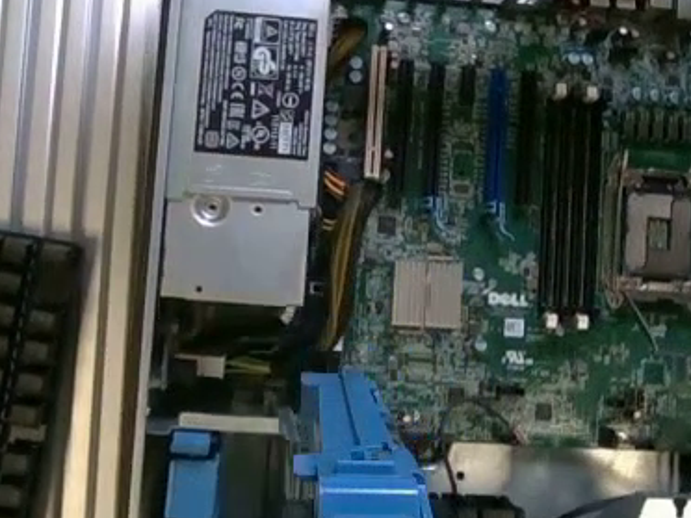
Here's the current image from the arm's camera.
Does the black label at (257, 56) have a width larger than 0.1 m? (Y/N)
N
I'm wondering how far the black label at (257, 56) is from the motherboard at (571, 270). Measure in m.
0.270
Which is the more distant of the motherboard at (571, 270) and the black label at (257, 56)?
motherboard
